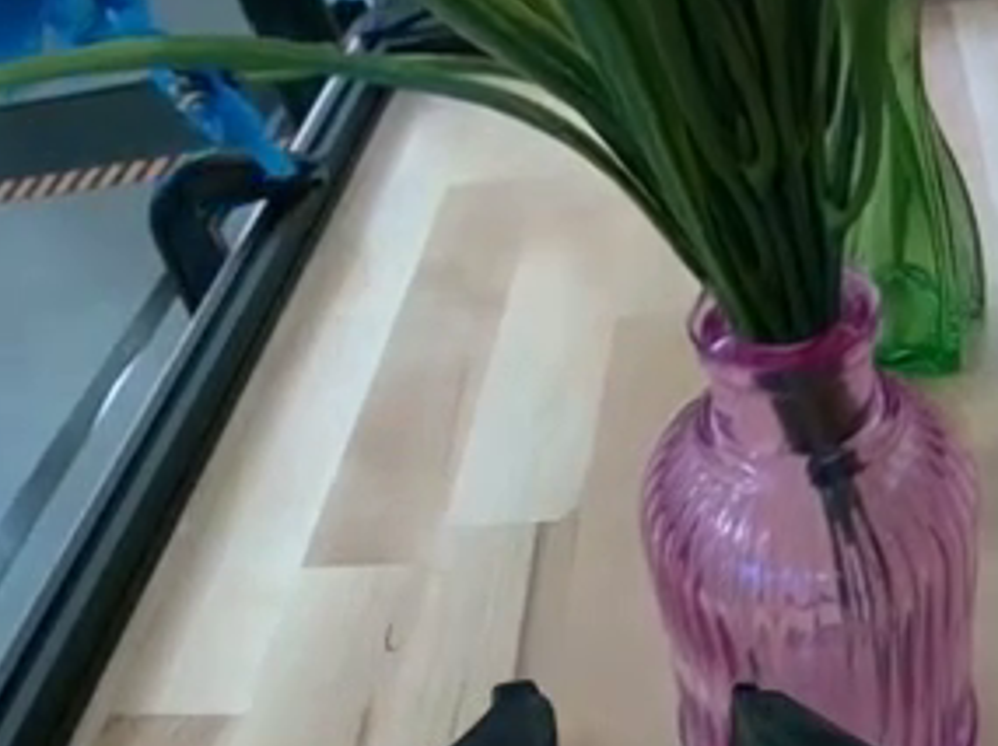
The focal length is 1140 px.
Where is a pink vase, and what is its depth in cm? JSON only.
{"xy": [810, 579], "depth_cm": 18.8}
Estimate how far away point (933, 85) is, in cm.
46.0
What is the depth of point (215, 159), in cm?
48.6
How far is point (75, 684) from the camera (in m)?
0.329
